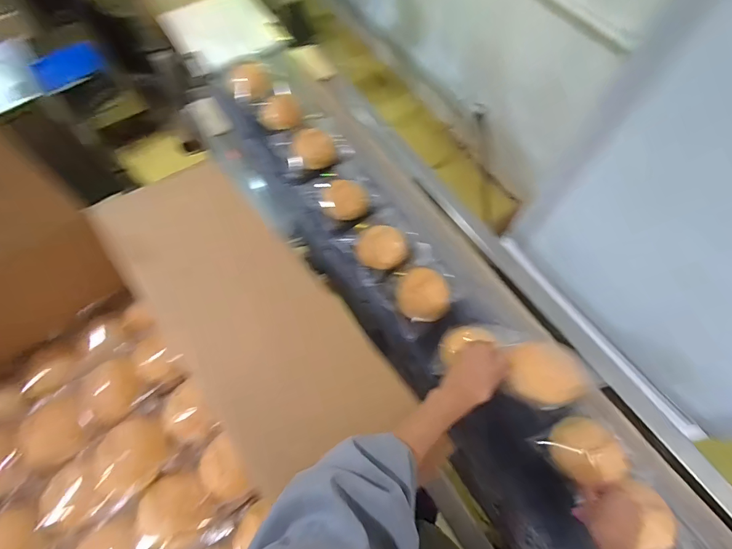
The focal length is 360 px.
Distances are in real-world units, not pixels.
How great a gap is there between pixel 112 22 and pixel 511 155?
167.4cm

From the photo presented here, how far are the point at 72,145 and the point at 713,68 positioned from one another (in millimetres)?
1176

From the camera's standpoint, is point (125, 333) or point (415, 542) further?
point (125, 333)

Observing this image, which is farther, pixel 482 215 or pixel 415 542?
pixel 482 215

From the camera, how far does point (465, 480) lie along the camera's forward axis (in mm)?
604

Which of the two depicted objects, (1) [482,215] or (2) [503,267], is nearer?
(2) [503,267]

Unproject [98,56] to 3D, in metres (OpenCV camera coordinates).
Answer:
(-0.645, -0.525, 0.860)

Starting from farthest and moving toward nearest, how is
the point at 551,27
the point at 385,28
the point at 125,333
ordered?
the point at 385,28 > the point at 551,27 > the point at 125,333

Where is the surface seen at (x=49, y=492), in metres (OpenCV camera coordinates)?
(-0.466, 0.322, 0.526)

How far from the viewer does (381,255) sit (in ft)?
2.319

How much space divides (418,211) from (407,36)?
53.78 inches

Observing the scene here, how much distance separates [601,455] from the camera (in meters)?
0.545

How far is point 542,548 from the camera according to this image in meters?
0.544

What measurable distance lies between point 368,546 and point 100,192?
0.931m

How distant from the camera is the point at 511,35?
135.2 centimetres

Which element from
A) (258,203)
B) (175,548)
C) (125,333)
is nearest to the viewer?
(175,548)

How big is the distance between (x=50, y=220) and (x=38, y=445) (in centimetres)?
46.9

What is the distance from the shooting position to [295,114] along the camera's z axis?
3.036 feet

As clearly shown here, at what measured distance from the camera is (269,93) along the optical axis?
0.945 meters

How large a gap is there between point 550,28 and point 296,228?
1.150m

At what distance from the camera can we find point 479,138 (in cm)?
172.4

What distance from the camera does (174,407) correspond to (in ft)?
1.843

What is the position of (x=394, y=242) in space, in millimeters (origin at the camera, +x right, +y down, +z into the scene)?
(58, -63, 706)
